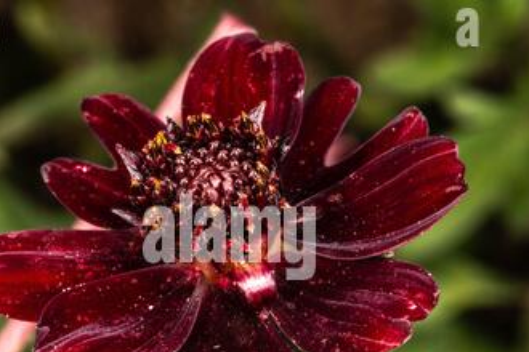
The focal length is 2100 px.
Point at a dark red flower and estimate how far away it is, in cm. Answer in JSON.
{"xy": [226, 301], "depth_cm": 17.4}
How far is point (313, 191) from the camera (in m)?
0.178
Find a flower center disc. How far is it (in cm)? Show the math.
Position in the image: (207, 165)
Edge pixels: (130, 170), (276, 159)
Size in the image = sqrt((276 - 130)^2 + (170 - 159)^2) = 146 px
Actual size: about 1.2 cm
Depth = focal length * actual size / size in the image = 2100 * 1.2 / 146 = 17.3 cm
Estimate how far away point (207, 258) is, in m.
0.173
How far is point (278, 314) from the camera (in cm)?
17.1
